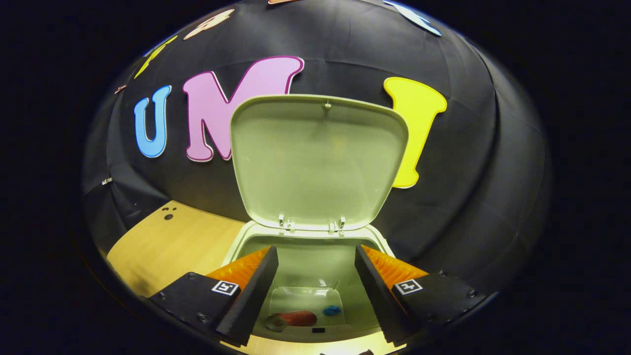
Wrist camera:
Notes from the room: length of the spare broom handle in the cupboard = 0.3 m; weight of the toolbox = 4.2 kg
(1) How far into the scene is point [408, 246], counting from the camera? Roughly is fine.
Solution: 0.54m.
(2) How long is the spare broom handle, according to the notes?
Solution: The notes give the spare broom handle's length as 0.3 m.
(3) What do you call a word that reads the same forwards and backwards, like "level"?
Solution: A word that reads the same in both directions is called a palindrome.
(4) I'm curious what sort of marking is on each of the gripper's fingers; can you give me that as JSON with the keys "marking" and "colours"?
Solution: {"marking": "square fiducial-style tag", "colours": ["black", "white"]}
(5) Compare the depth of the bin located at [306, 256] and the raised lid located at [315, 158]. Which is farther?
Solution: The bin.
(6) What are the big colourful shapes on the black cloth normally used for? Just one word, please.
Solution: Spelling
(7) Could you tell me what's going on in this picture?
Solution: A gripper with two dark-backed orange fingers is held over an open pale green bin with a few items inside, in front of a black cloth backdrop decorated with big colourful letters.
(8) distance from camera to point [420, 95]? Roughly is fine.
Solution: 0.24m.
(9) Can you measure the raised lid located at [315, 158] to the bin located at [306, 256]? Roughly is fine.
Solution: 0.22m.
